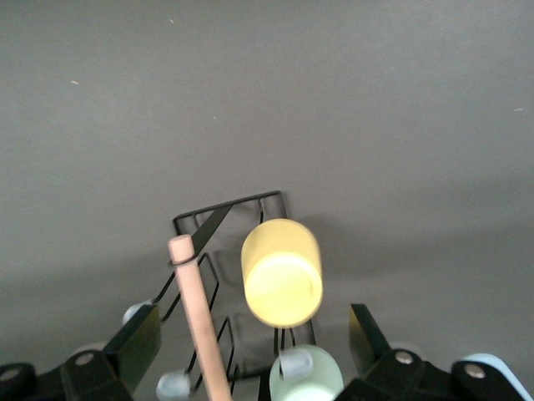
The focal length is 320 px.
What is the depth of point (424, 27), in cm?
34.2
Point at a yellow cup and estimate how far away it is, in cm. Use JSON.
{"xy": [280, 256], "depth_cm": 23.7}
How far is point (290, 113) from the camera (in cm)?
36.1
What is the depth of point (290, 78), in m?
0.355
